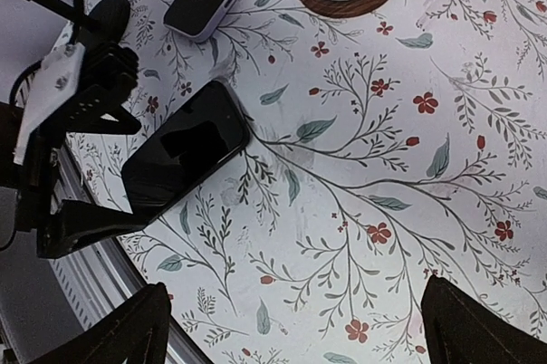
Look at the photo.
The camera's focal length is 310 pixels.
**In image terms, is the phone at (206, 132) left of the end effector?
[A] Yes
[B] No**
[A] Yes

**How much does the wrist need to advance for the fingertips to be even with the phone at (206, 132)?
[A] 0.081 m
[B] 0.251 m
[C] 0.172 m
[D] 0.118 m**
[C] 0.172 m

